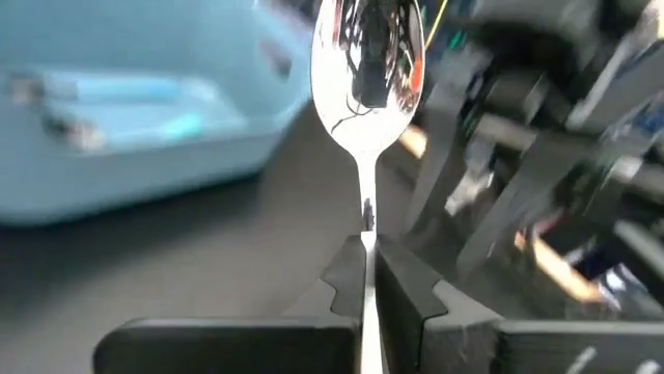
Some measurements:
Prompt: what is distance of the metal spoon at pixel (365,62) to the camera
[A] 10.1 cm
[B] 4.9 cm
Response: [A]

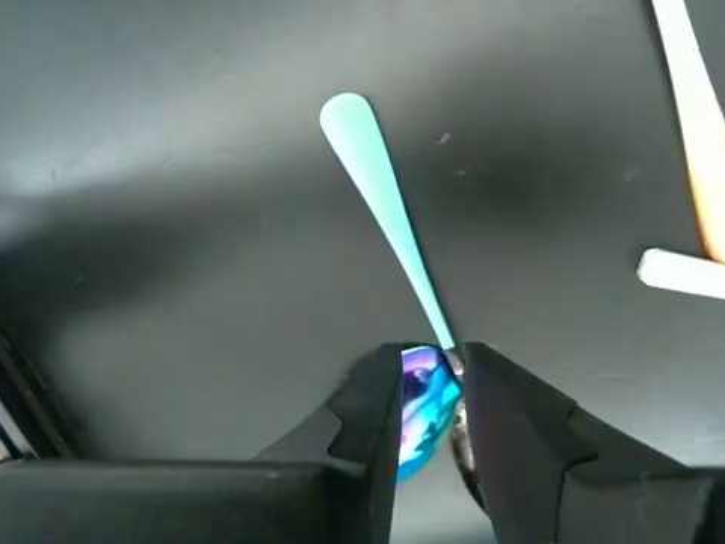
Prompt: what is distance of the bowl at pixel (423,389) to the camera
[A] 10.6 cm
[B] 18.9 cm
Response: [B]

